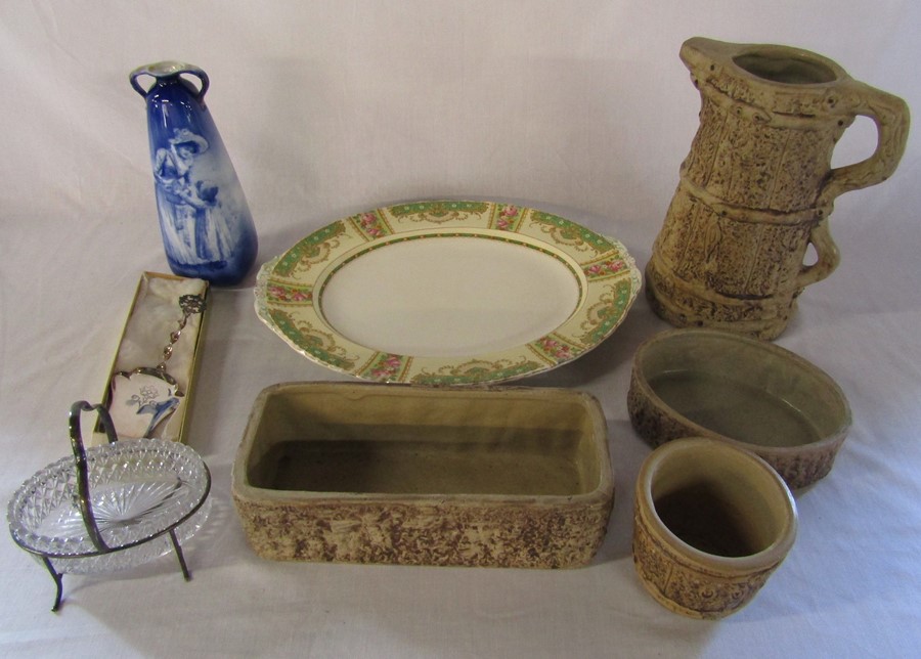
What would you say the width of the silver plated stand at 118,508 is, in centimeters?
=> 15.3 cm
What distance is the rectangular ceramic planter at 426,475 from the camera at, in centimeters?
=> 92.4 cm
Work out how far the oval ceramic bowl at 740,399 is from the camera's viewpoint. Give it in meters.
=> 0.991 m
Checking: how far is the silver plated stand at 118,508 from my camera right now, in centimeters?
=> 89.8 cm
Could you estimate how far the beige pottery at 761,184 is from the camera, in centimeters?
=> 96.5 cm
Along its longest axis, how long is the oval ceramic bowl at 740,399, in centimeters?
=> 18.2 cm
